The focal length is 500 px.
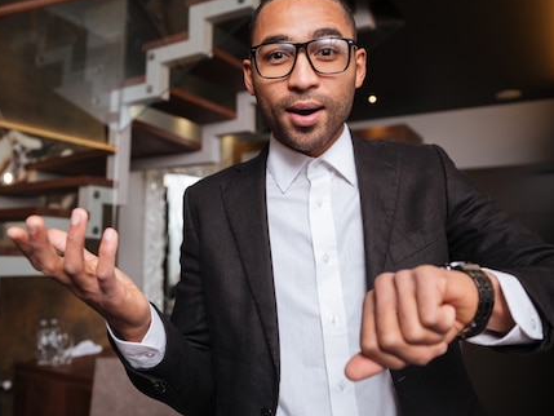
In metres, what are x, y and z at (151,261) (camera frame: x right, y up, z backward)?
(-0.98, -0.42, -3.90)

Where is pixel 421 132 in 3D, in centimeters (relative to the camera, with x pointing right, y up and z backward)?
(43, 23, -151)

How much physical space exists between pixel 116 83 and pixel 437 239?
2439mm

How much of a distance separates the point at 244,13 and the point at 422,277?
255 cm

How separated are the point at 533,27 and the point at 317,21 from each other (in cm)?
225

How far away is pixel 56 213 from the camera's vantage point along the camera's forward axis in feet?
8.11

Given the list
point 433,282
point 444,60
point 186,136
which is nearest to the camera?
point 433,282

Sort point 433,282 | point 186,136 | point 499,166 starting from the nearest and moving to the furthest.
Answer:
point 433,282
point 499,166
point 186,136

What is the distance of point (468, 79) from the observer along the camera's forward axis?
2008 mm

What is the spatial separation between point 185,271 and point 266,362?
250 mm

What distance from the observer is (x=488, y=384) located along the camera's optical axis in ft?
4.12

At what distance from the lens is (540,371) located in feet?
4.62

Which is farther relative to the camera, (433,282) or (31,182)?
(31,182)

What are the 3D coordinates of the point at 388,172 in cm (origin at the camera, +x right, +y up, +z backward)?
(19, 6, -87)

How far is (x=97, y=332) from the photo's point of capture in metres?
3.42

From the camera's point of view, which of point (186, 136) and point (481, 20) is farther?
point (186, 136)

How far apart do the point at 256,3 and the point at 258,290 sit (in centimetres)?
219

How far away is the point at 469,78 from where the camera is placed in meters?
2.01

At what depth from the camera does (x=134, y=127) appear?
2.88 metres

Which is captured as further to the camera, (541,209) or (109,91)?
(109,91)

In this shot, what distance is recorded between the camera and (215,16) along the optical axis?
2.75 m

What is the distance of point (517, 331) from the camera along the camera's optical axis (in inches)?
23.6

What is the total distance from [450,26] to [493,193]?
126 centimetres
